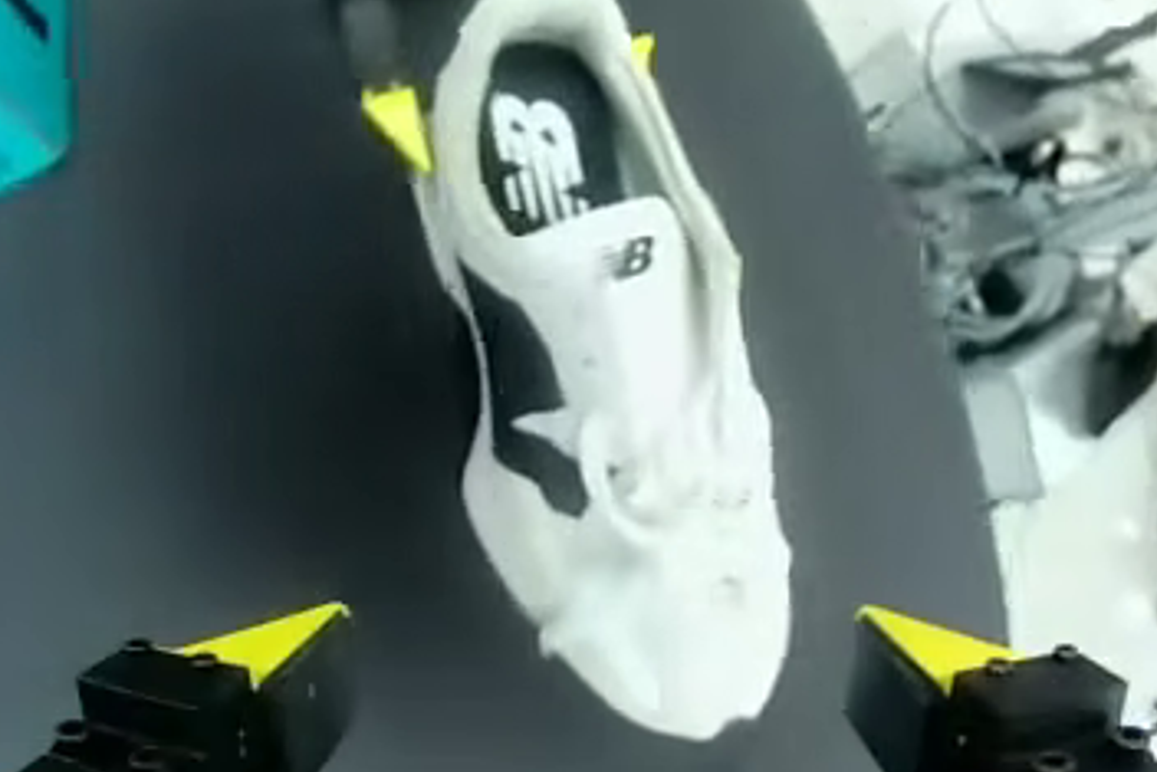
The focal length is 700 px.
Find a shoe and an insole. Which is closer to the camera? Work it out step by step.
Shoe: at (616, 487), depth ~ 21.4 cm
Insole: at (550, 142), depth ~ 25.3 cm
Compare the depths: 21.4 < 25.3
Closer to the camera: shoe
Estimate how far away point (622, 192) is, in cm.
25.7
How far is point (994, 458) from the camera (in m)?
1.012
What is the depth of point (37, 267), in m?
0.232
